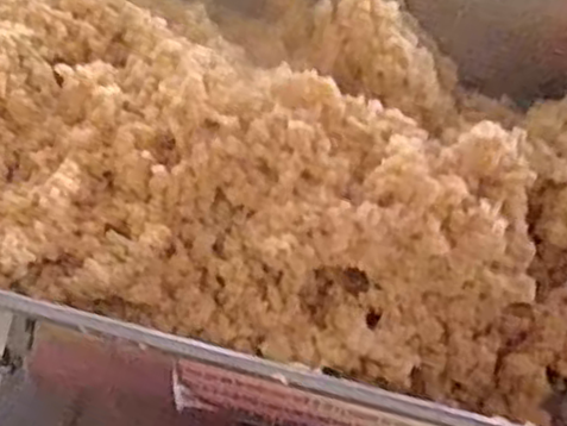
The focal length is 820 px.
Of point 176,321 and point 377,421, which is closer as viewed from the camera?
point 176,321

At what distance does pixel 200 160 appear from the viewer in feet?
0.982

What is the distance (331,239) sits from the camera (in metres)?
0.297

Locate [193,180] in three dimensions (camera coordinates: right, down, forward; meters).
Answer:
(-0.035, -0.012, 0.303)

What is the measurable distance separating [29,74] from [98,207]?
65mm

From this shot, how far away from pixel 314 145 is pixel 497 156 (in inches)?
2.61

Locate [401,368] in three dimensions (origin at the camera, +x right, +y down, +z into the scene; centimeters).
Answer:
(3.8, 5.3, 29.5)

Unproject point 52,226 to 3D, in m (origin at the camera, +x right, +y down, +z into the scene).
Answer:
(-0.085, 0.005, 0.288)

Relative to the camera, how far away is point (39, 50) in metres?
0.323

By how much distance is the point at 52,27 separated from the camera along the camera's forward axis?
1.079 ft

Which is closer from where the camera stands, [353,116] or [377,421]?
[353,116]

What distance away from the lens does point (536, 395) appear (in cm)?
32.5

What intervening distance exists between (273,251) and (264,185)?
2.8 cm

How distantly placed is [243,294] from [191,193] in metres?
0.042

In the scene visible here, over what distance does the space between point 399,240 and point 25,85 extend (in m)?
0.157

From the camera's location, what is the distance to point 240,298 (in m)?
0.300

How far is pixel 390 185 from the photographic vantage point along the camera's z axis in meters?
0.298

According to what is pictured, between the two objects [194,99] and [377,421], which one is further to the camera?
[377,421]

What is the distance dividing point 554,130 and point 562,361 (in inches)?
3.68

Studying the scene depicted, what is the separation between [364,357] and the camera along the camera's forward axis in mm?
290

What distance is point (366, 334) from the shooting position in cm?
28.6
